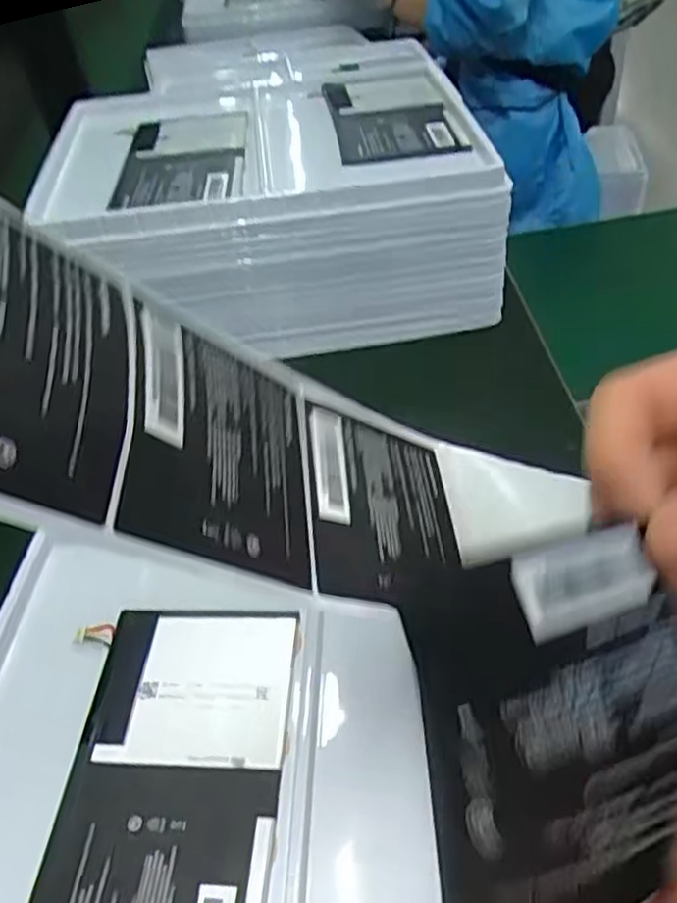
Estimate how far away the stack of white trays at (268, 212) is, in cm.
59.3
